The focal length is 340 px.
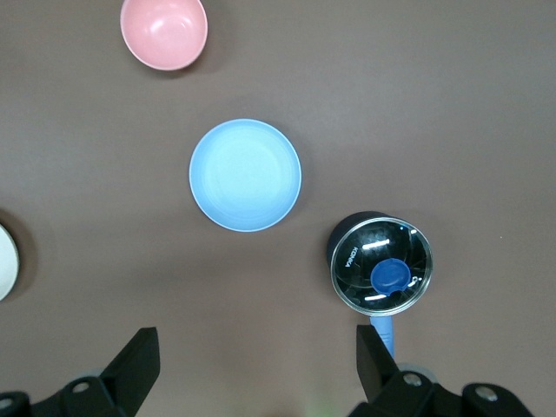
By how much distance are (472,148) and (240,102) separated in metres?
0.428

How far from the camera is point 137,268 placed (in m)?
0.640

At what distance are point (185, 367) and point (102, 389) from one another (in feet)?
2.091

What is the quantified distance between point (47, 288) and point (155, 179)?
1.007 ft

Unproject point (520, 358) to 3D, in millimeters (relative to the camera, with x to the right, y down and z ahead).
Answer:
(487, 301, 675)

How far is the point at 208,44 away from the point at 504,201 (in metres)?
0.608

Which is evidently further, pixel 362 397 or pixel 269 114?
pixel 362 397

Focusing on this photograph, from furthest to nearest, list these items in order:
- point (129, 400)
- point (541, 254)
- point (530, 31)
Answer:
point (541, 254), point (530, 31), point (129, 400)

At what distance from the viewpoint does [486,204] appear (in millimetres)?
625

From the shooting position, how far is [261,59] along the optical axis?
22.93 inches

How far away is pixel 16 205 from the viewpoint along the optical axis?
62.1 cm

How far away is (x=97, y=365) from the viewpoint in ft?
2.201

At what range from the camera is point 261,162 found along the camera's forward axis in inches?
24.20

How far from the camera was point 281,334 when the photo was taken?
0.662 meters

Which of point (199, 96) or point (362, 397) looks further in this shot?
point (362, 397)

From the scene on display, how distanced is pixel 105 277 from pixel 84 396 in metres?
0.614

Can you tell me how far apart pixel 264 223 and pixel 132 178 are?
0.843ft

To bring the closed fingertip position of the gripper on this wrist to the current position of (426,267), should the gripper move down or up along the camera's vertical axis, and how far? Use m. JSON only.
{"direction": "down", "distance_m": 0.035}

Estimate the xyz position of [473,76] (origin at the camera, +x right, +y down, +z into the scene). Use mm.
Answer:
(339, -236, 586)

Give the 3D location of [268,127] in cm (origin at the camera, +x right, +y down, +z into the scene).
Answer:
(-2.0, -14.6, 59.5)

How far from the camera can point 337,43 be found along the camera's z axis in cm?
57.8

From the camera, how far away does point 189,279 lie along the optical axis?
2.114ft

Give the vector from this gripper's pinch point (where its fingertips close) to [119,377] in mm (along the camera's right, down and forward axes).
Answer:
(-44, -2, -49)

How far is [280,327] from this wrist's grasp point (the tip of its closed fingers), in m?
0.524

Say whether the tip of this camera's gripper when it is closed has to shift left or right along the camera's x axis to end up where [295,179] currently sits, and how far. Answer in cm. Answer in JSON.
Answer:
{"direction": "right", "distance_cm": 3.9}

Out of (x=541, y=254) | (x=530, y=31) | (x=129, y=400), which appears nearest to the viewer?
(x=129, y=400)
